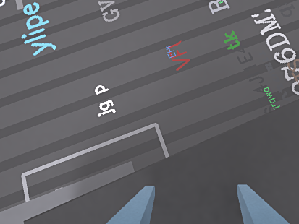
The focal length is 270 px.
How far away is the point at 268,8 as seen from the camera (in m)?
0.20

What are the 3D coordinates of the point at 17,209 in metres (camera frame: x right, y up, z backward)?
(-0.081, -0.062, -0.188)

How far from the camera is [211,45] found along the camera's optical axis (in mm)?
195

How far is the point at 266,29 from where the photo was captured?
190 mm

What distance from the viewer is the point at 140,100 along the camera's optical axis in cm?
19.3

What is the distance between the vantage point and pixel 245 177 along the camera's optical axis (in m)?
0.12

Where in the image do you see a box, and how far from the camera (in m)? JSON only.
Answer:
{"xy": [294, 163], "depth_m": 0.118}

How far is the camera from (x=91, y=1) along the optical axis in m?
0.23

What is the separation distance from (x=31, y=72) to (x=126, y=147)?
0.311 ft

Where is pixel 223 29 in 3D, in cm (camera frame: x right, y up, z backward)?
(5.7, 6.2, -19.7)

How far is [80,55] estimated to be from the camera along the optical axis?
21.5cm

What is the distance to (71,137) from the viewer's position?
0.20 meters
